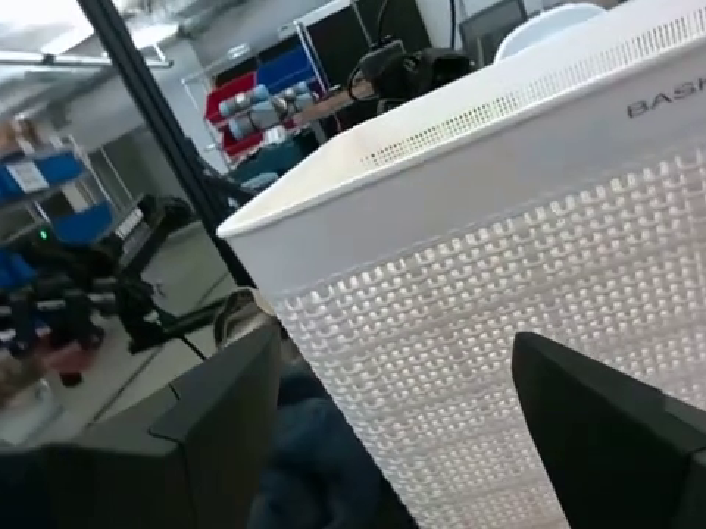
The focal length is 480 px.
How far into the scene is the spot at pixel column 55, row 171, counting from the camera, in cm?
The spot at pixel column 55, row 171 sits about 420.6 cm away.

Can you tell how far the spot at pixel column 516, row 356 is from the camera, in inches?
Close to 4.1 in.

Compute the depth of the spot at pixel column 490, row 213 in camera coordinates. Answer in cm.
Close to 13.2 cm.

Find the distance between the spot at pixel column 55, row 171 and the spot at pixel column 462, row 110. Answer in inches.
Straight line: 187.2 in.

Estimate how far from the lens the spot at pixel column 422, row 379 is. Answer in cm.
Roughly 15.9 cm.

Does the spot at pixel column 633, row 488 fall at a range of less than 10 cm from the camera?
yes

